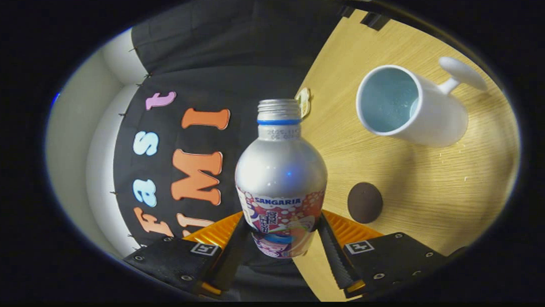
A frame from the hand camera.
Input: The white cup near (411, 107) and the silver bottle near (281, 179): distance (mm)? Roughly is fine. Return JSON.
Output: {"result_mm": 144}
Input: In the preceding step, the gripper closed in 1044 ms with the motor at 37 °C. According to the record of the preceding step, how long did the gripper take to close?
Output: 1044 ms
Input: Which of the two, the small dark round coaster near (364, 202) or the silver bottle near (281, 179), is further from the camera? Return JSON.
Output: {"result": "small dark round coaster"}
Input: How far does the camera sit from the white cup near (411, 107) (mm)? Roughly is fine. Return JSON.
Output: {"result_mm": 107}
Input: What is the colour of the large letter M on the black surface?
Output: The large letter M is orange.
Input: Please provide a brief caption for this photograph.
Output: A bottle between gripper jaws, near letters and a mug
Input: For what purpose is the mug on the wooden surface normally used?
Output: Holding and drinking beverages
